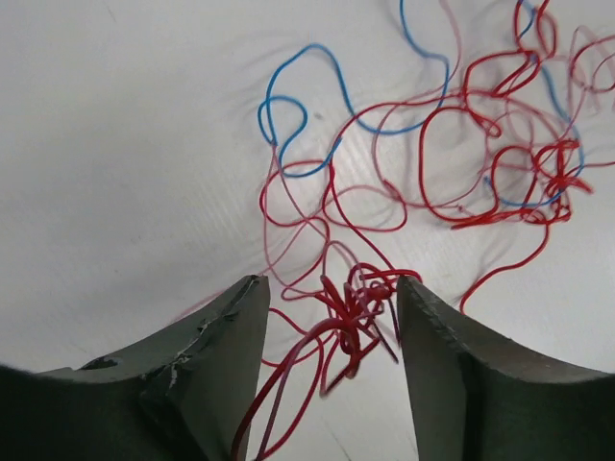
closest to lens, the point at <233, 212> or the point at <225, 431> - the point at <225, 431>
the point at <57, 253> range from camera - 227 mm
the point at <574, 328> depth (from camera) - 287 mm
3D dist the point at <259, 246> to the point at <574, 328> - 233 mm
